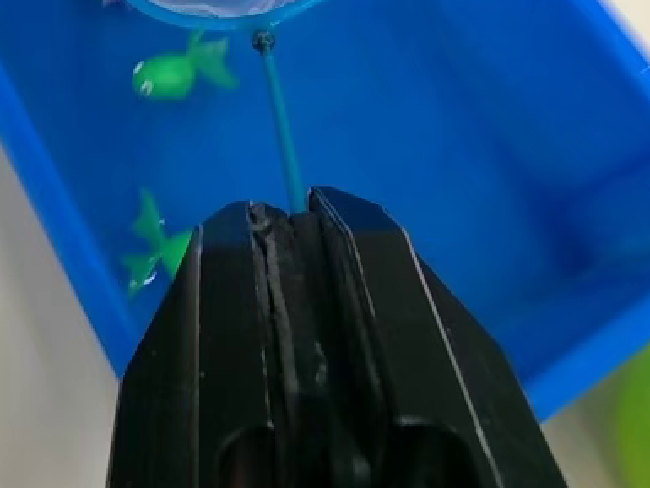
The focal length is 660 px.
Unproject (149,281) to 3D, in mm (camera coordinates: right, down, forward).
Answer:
(-63, 13, 235)

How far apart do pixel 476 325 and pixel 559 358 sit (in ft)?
0.44

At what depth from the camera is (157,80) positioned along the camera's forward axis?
0.24 meters

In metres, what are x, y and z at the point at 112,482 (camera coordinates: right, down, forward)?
(-0.018, 0.021, 0.057)

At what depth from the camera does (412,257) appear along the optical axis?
0.237ft

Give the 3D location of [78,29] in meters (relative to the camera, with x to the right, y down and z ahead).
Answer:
(-0.099, -0.086, 0.250)

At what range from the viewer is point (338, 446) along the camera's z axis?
6.4 centimetres

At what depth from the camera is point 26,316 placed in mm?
233

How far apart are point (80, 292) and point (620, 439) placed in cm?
19.9

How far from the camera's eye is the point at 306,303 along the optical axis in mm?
70

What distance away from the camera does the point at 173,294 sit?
6.8 centimetres

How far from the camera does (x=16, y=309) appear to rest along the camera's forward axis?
233 millimetres

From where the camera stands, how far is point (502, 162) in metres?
0.27

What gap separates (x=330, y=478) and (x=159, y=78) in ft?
0.69

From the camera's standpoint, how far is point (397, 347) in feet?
0.21
